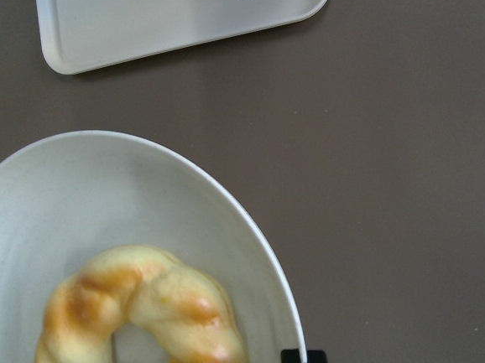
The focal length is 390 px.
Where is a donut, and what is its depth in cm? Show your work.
Position in the image: (137, 285)
Edge pixels: (46, 304), (231, 304)
Apparent size = 231 − 46 = 185 px
Physical size ≈ 8.5 cm
Depth = focal length × physical size ÷ apparent size = 390 × 8.5 ÷ 185 = 17.9 cm
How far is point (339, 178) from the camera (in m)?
0.329
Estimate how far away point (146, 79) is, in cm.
38.3
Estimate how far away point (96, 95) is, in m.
0.401
